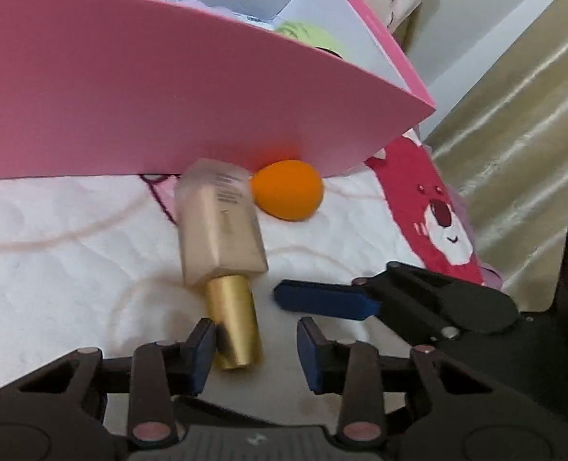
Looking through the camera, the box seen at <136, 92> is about 12.9 cm away.
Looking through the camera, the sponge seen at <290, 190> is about 22.3 cm away.
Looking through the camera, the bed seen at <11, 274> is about 12.2 cm away.
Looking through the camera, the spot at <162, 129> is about 16.0 cm away.
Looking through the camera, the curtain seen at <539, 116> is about 59.1 cm away.
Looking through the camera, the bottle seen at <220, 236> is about 17.2 cm away.
